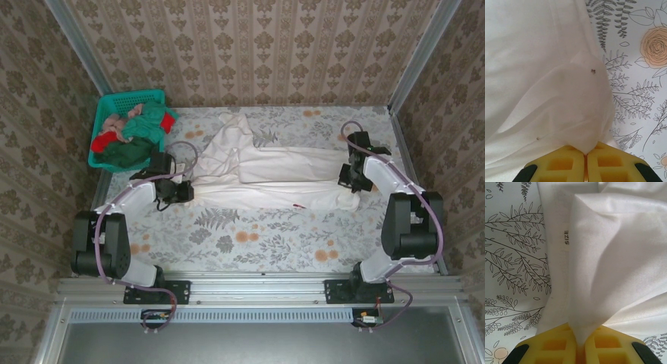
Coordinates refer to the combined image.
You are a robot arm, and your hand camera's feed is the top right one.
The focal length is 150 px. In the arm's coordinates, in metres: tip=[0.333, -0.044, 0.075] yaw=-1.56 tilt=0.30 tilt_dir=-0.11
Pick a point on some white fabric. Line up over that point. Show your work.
White fabric: at (537, 76)
Going straight down, the gripper lands at: (582, 116)
Error right in the picture ≈ -0.044 m
Error up in the picture ≈ 0.043 m
Picture right, in the arm's axes = (cos(yaw), sin(yaw)) = (cos(-1.56), sin(-1.56)) = (0.011, -1.000)
Picture up, in the arm's axes = (-sin(yaw), cos(yaw)) = (1.000, 0.011)
Move = error right × picture right + error up × picture up = -0.044 × (0.011, -1.000) + 0.043 × (1.000, 0.011) = (0.043, 0.044) m
Goal = tip + move = (0.333, -0.044) + (0.043, 0.044) = (0.376, 0.000) m
Distance to move = √(0.043² + 0.044²) = 0.062 m
Lined up before the move (within 0.02 m)? 0.062 ≥ 0.02, so no
